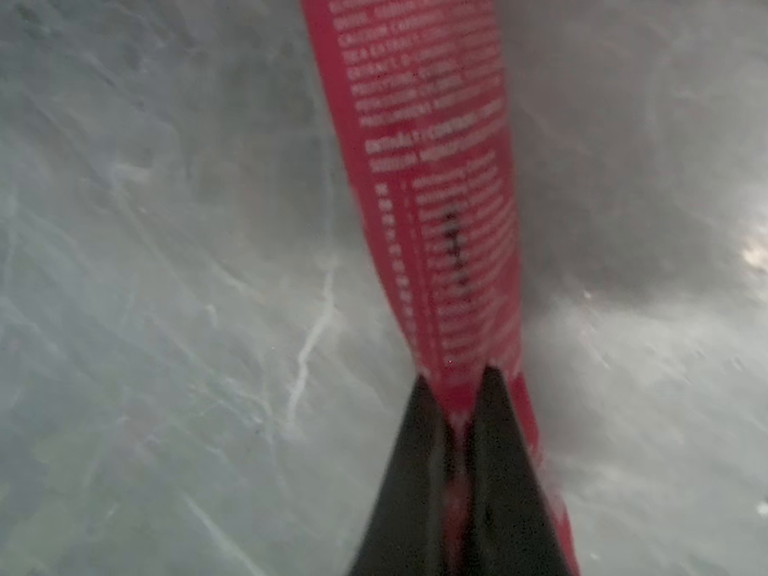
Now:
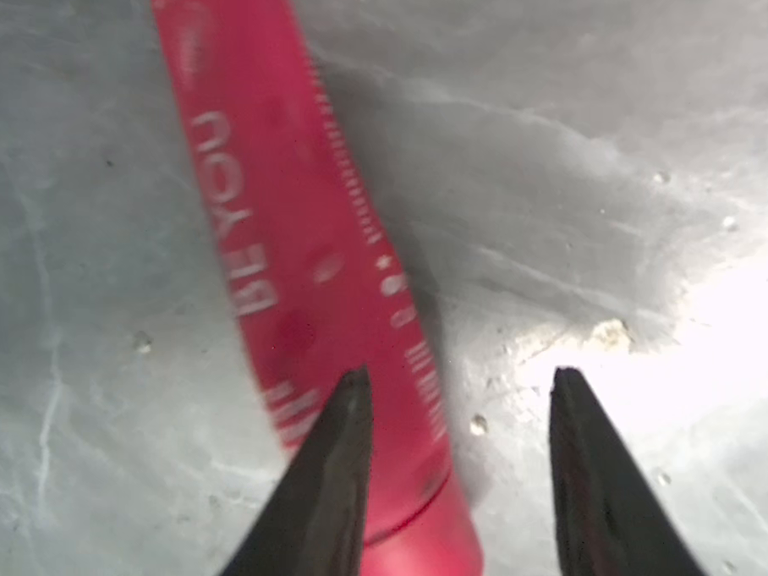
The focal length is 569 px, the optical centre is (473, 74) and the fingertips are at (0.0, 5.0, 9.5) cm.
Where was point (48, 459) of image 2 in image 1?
[305, 378]
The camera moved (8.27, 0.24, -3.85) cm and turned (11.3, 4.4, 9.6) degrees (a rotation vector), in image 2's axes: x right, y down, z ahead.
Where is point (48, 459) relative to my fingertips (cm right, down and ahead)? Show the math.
Same point in image 1: (305, 378)
Lens distortion: small
Without the rotation = (305, 378) rotated by (-11.3, -4.4, -9.6) degrees = (301, 586)
Shift in x = 301 − 48 = 253 px
Pixels from centre = 301 − 473 = -172 px
Depth = (focal length × move right − pixels from centre × move ahead) ÷ shift = (569 × 8.27 − (-172) × (-3.85)) ÷ 253 = (4705.63 − 662.2) ÷ 253 = 4043.43 ÷ 253 = 16.0 cm
Right of the camera ≈ -12.0 cm
Down from the camera ≈ 10.2 cm
Offset = (right, down, depth) − fingertips = (-12.0, 10.2, 16.0) − (0.0, 5.0, 9.5) = (-12.0, 5.2, 6.5) cm
Between the fingers? no
